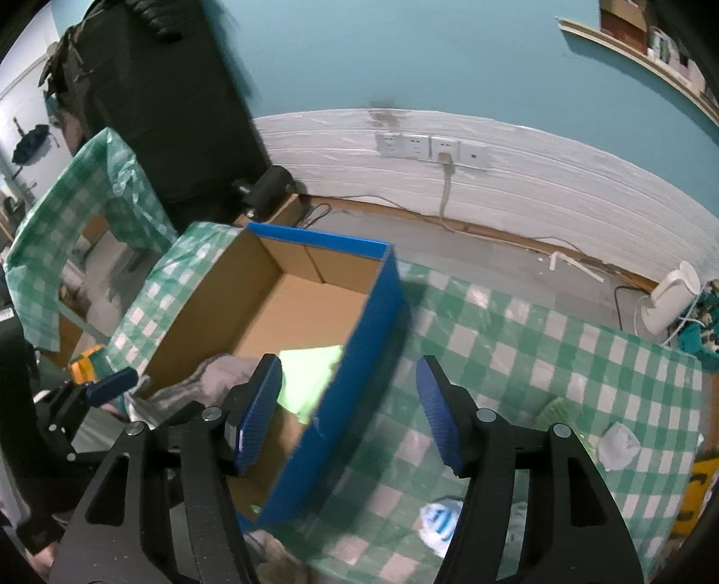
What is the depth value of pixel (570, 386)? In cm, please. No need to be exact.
25 centimetres
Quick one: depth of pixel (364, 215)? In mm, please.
1021 millimetres
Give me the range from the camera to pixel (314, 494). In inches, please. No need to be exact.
9 inches
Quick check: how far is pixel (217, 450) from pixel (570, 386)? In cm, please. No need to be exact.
37 centimetres
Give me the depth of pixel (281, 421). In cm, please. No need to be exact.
30 centimetres
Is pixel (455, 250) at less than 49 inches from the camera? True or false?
true
